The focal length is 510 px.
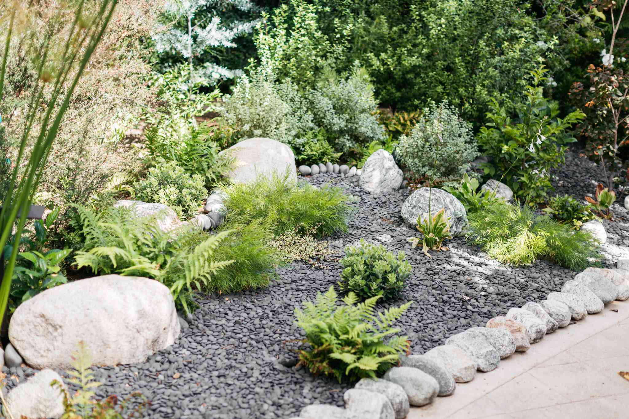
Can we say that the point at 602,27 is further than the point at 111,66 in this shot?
Yes

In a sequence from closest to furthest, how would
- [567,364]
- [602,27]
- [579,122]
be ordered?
[567,364] < [579,122] < [602,27]

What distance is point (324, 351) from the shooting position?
10.3 feet

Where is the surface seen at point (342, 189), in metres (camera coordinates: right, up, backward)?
(0.30, 0.21, -5.46)

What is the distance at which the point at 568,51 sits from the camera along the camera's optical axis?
7.98m

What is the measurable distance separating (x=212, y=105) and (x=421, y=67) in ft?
10.4

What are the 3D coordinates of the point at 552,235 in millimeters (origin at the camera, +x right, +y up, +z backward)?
(2311, -251, -4969)

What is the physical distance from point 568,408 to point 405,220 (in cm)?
268

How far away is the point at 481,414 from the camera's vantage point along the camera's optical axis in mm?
3035

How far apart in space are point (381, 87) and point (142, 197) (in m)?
4.49

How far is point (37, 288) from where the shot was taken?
3336 millimetres

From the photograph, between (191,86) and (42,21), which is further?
(191,86)

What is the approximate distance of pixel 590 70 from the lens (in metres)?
6.27

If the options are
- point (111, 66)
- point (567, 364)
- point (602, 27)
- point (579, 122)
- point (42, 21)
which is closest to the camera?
point (567, 364)

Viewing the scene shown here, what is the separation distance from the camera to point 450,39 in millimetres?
7605

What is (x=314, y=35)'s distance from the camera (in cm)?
784

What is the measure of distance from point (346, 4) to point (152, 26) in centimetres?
369

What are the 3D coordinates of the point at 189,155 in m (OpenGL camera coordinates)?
(-1.42, 0.61, -5.79)

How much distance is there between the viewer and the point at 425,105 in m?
7.75

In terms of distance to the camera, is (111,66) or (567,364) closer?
(567,364)

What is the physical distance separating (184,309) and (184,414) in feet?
3.12

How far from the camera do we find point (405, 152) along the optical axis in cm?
654

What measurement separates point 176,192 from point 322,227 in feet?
4.89
